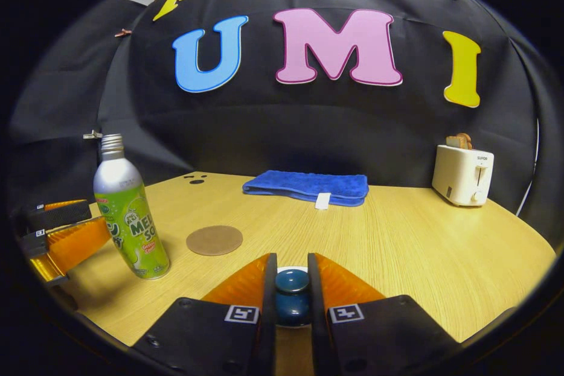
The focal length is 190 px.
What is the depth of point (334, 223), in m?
0.377
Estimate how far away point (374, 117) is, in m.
0.531
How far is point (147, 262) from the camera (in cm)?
15.6
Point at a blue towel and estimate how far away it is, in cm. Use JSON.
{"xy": [299, 186], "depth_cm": 58.5}
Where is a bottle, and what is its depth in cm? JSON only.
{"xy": [135, 247], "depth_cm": 14.6}
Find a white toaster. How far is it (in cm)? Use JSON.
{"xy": [451, 183], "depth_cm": 40.3}
